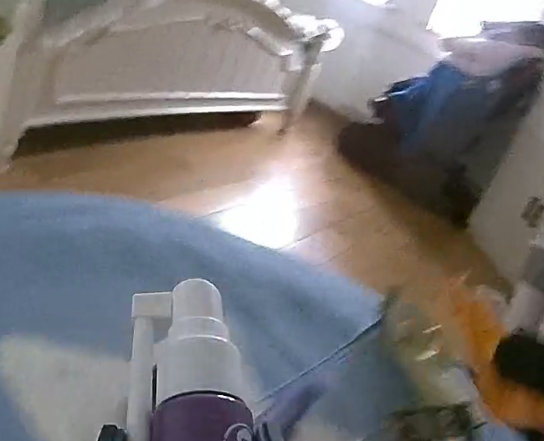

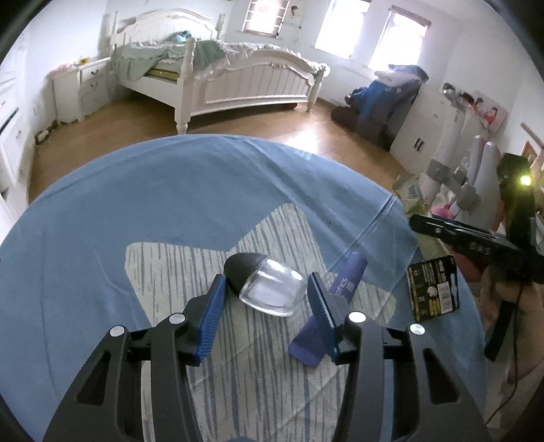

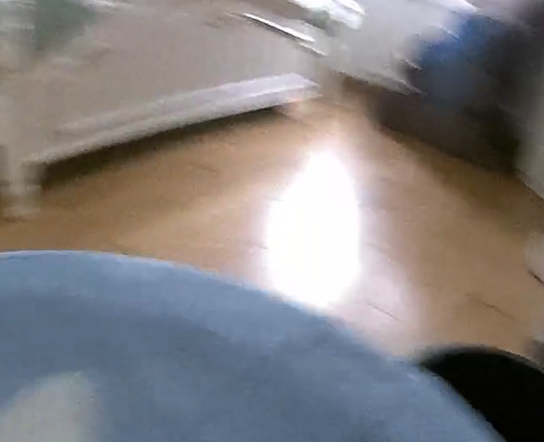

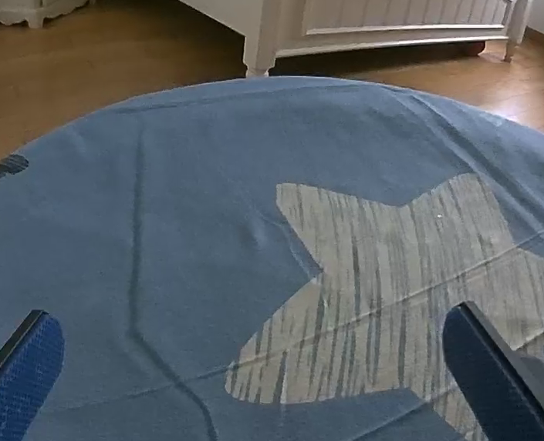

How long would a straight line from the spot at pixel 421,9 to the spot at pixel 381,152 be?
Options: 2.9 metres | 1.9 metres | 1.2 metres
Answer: 1.9 metres
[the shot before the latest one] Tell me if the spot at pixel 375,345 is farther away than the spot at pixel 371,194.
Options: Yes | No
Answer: No
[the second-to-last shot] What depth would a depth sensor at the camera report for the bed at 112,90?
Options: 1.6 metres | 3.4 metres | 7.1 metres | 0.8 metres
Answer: 1.6 metres
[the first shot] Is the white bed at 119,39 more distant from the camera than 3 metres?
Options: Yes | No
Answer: No
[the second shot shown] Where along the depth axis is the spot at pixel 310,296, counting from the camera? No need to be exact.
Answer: 0.1 metres
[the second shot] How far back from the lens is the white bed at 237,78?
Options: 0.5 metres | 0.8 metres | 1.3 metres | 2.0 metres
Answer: 1.3 metres
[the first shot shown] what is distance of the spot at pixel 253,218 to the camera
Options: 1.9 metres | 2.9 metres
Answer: 1.9 metres
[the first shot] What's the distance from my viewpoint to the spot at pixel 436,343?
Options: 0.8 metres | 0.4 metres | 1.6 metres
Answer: 0.4 metres
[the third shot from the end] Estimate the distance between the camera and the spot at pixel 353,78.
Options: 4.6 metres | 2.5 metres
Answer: 2.5 metres
